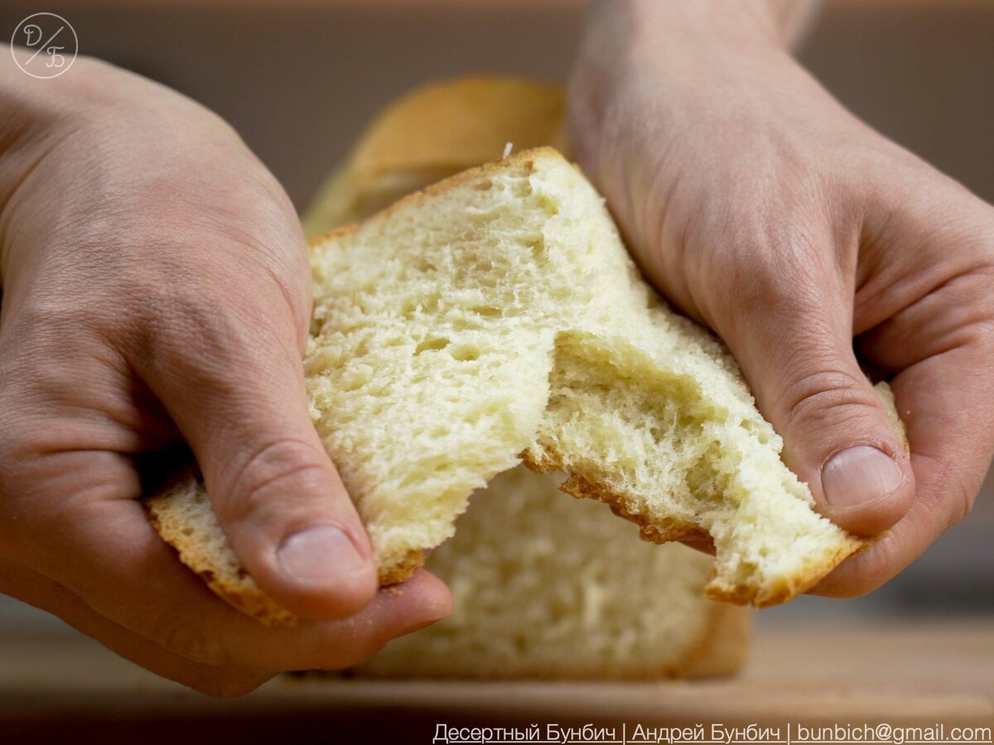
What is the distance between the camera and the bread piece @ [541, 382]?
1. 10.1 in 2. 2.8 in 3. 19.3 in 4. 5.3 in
1

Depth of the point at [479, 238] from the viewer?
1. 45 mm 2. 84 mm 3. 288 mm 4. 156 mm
3

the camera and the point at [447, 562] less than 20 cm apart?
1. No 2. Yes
1

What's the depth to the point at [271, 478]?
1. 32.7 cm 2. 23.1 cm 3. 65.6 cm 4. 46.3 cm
2

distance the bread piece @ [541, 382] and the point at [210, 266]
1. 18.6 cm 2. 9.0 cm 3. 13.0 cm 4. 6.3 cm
4

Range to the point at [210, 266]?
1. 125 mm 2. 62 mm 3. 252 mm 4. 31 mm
3

